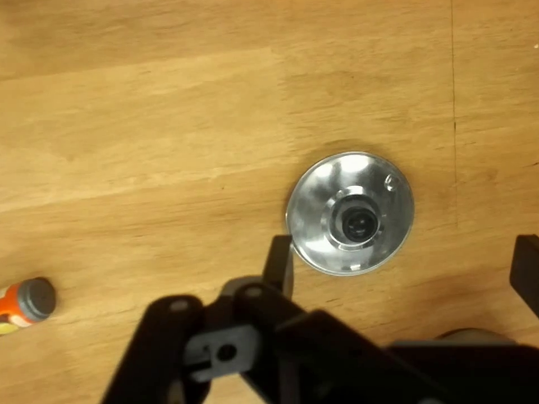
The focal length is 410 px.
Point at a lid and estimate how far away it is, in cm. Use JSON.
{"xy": [350, 213], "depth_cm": 30.1}
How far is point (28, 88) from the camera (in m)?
0.26
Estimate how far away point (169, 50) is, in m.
0.26
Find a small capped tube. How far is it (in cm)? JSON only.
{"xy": [10, 310], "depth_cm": 26.3}
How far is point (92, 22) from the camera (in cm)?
25.1
